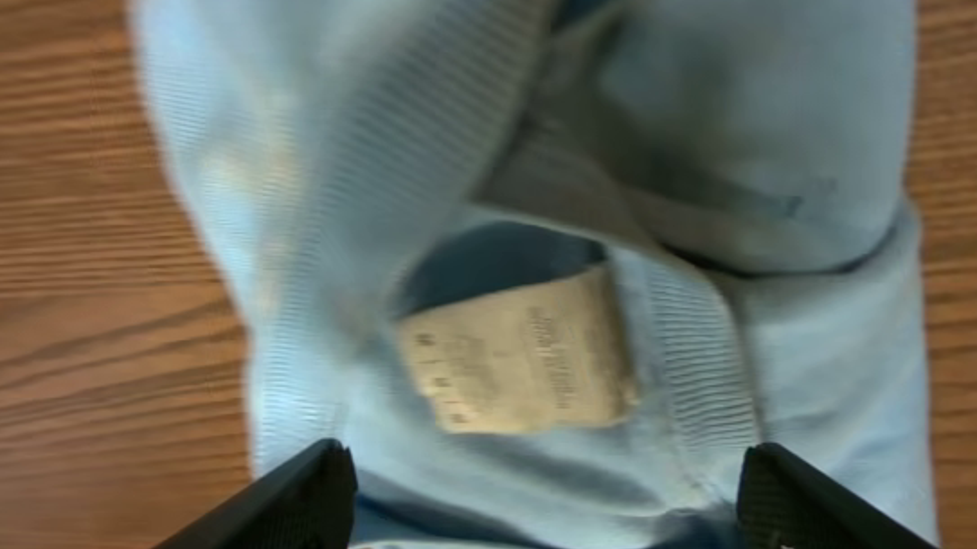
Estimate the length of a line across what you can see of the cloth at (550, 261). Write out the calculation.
Actual size ≈ 19.6 cm
Opposite edges: (216, 261), (916, 261)
Apparent size = 916 - 216 = 700 px
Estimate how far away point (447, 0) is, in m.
0.127
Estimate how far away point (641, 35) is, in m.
0.133
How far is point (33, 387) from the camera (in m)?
0.227
